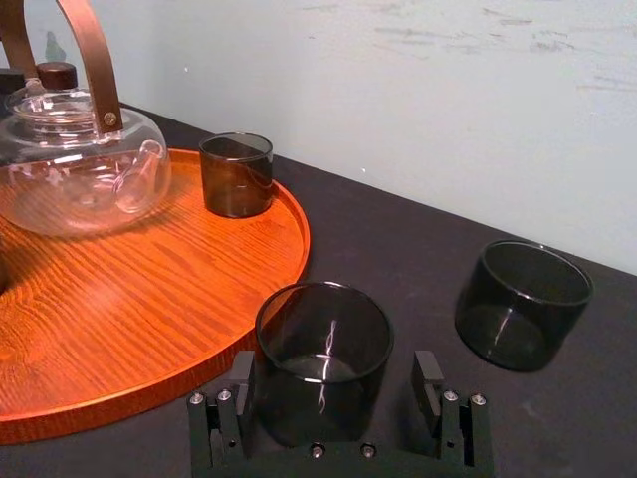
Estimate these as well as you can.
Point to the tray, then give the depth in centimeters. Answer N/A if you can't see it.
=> (119, 300), 26.7 cm
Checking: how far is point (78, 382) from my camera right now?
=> 21.1 cm.
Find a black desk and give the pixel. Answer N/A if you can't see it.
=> (419, 233)
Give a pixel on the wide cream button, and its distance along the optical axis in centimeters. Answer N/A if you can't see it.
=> N/A
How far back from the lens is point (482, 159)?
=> 39.4 cm.
